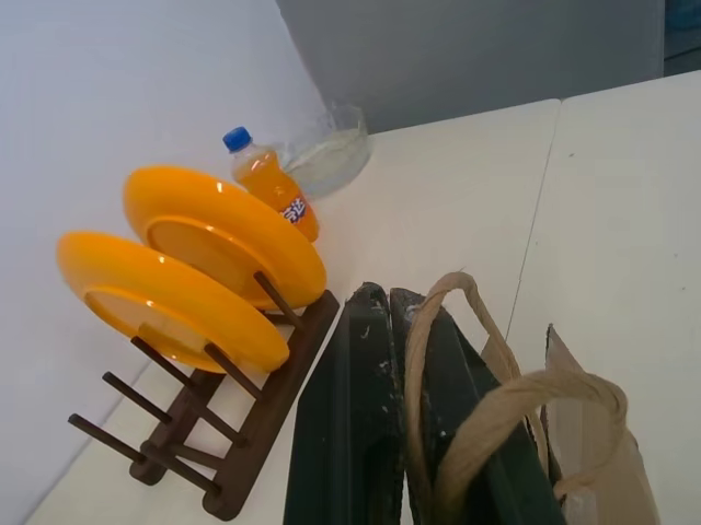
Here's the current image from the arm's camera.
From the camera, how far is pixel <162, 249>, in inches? 14.3 inches.
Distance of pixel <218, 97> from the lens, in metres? 0.582 metres.
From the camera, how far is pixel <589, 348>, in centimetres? 28.6 centimetres.
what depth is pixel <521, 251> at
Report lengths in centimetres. 37.3 centimetres.
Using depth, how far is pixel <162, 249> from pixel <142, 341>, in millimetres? 81 millimetres.
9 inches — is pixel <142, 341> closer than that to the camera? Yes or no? No.
